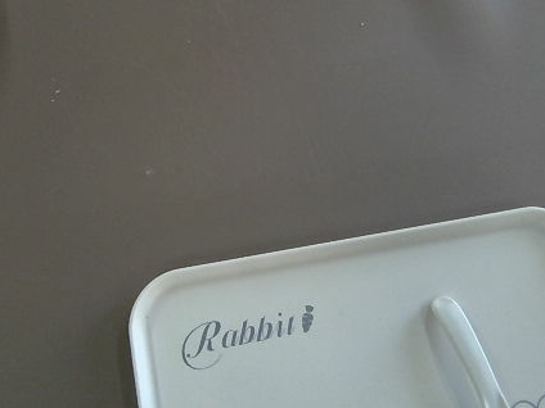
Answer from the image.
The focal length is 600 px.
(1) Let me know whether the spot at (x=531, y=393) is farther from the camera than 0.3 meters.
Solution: Yep.
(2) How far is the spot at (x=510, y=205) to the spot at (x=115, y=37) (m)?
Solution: 0.304 meters.
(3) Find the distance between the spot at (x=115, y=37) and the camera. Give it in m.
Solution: 0.417 meters.
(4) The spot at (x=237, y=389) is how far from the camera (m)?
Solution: 0.376 meters.
